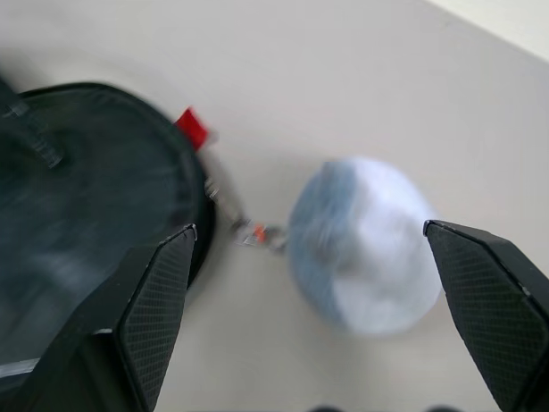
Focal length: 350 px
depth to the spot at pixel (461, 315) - 86 mm
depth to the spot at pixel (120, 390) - 63 mm
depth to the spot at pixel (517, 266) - 70 mm
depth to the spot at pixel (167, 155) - 199 mm
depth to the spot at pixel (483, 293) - 76 mm
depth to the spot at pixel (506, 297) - 68 mm
